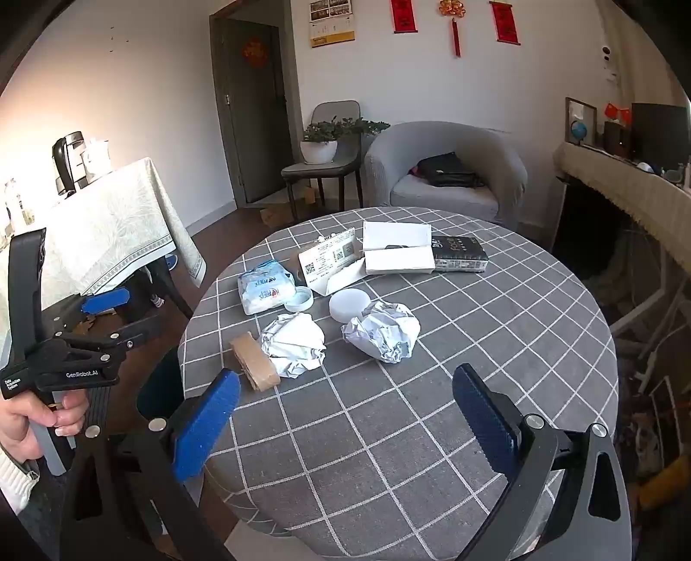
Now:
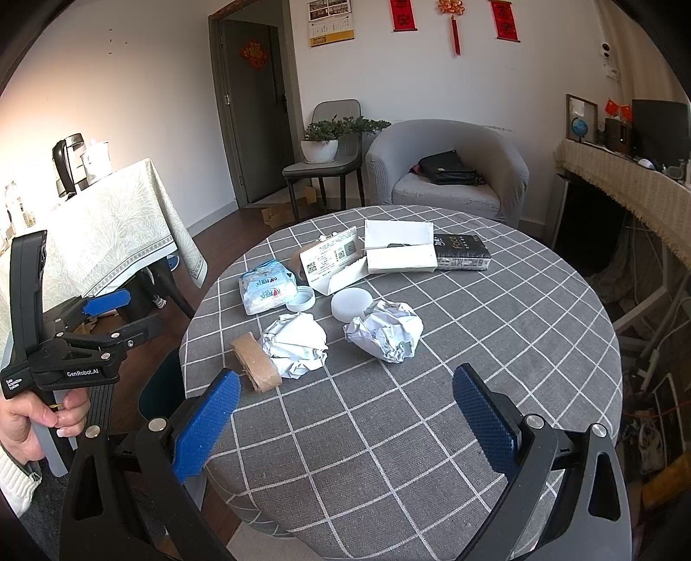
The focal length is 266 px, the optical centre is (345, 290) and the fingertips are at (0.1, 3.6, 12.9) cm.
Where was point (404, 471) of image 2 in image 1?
[401, 469]
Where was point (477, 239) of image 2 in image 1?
[474, 241]
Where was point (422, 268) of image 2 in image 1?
[419, 270]
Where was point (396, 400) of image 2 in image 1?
[393, 399]
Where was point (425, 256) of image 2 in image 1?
[423, 257]
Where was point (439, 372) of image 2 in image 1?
[436, 372]
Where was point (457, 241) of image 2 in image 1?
[454, 243]
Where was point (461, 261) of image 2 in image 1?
[458, 263]
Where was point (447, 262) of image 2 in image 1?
[445, 263]
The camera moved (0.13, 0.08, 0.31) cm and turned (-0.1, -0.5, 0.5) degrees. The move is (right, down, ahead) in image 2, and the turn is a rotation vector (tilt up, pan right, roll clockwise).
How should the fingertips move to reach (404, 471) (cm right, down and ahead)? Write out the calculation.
In image 1: (401, 469)
Lens distortion: too large to triangulate
Depth by eye ≈ 12.8 cm
Right of the camera ≈ 3.5 cm
Down from the camera ≈ 10.7 cm
From the fingertips = (right, down, depth) − fingertips = (3.5, 10.7, 12.8) − (0.1, 3.6, 12.9) = (3.4, 7.1, -0.1) cm
Between the fingers? no
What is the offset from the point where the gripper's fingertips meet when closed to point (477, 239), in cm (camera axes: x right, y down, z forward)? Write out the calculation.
In image 1: (474, 241)
Lens distortion: too large to triangulate
Depth by eye ≈ 29.5 cm
Right of the camera ≈ 16.3 cm
Down from the camera ≈ -6.4 cm
From the fingertips = (right, down, depth) − fingertips = (16.3, -6.4, 29.5) − (0.1, 3.6, 12.9) = (16.2, -10.0, 16.6) cm
Between the fingers? no
